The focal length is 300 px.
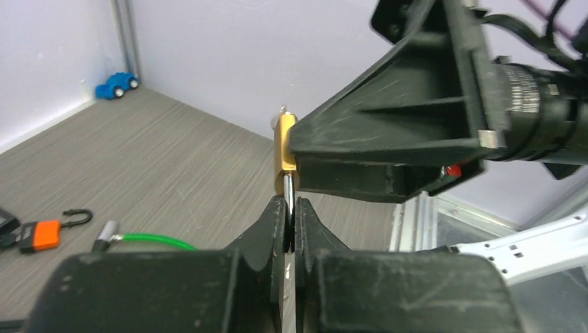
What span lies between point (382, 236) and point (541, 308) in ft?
0.976

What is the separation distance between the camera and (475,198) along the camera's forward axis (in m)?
0.660

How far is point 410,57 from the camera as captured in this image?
150 millimetres

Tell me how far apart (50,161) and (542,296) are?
93.0 cm

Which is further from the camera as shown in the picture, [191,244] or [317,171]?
[191,244]

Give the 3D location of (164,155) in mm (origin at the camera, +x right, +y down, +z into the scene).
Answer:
(-263, -25, 607)

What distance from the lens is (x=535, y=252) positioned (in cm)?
35.0

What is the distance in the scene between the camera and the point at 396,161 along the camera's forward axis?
0.440 feet

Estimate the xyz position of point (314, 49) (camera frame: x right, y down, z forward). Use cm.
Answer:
(4.0, -23.0, 58.4)

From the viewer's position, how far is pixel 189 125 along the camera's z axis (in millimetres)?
686

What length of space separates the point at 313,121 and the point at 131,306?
0.114 meters

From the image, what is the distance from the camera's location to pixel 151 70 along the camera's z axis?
2.491ft

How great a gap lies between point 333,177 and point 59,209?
19.92 inches

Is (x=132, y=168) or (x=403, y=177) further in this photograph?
(x=132, y=168)

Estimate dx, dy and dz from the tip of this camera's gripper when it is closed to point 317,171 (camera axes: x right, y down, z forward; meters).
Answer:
(0.017, -0.016, 0.026)

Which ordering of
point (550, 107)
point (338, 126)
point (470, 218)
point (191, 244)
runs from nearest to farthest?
point (338, 126), point (550, 107), point (191, 244), point (470, 218)

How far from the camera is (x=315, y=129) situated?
13.5 centimetres

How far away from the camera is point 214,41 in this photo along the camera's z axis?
0.648m

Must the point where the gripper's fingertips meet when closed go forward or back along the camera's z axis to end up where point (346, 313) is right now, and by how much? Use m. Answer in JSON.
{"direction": "back", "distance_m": 0.116}

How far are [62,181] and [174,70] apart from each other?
0.358 metres

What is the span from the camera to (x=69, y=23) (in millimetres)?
586

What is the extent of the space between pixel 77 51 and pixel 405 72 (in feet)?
2.373

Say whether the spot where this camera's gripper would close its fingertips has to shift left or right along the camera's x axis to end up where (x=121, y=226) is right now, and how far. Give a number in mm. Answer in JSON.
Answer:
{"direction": "left", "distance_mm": 275}

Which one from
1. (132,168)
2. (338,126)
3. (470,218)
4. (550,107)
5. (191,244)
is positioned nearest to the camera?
(338,126)

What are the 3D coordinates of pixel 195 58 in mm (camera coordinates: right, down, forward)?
(-229, -252, 692)

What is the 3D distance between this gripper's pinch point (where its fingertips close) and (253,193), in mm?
441

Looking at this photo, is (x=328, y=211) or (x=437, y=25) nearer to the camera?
(x=437, y=25)
